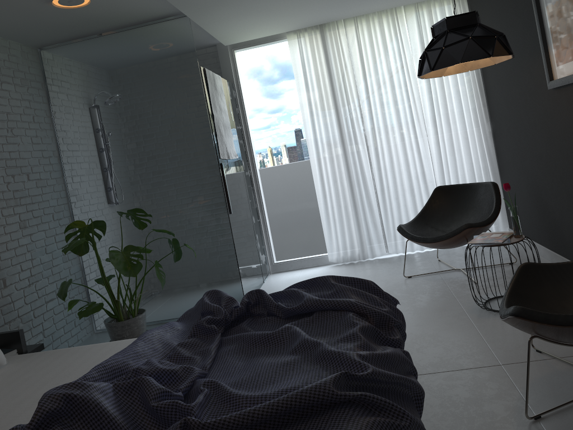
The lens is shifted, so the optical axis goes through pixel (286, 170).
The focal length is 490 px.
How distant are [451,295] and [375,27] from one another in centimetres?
280

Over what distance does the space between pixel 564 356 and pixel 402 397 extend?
1.37 meters

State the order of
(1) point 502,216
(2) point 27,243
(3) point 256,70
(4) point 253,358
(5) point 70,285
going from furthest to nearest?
1. (3) point 256,70
2. (1) point 502,216
3. (5) point 70,285
4. (2) point 27,243
5. (4) point 253,358

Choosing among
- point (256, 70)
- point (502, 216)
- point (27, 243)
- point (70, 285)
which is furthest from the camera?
point (256, 70)

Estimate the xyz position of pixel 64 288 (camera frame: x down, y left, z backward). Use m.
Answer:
(0.80, 1.51, -3.36)

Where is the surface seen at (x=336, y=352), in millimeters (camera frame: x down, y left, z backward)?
(572, -158, -1557)

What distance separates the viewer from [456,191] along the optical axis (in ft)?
14.7

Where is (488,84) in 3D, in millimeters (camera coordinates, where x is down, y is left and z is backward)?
(-829, -1950, -4765)

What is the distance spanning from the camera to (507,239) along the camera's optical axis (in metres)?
3.14

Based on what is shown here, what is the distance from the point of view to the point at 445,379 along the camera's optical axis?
2420 millimetres

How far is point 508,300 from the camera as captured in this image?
2290 millimetres

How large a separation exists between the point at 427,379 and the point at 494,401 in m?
0.36

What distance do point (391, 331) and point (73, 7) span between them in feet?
10.2

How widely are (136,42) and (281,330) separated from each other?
3.16m

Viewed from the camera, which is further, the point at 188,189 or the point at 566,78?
the point at 188,189

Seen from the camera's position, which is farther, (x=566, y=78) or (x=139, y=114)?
(x=139, y=114)

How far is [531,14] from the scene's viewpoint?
346cm

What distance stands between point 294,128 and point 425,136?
4.50 feet

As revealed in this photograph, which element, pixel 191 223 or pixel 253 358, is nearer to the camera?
pixel 253 358

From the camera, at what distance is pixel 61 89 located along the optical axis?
4317mm

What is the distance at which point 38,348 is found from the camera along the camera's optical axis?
321 centimetres

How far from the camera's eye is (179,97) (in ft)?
13.7

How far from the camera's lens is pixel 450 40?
3010 millimetres
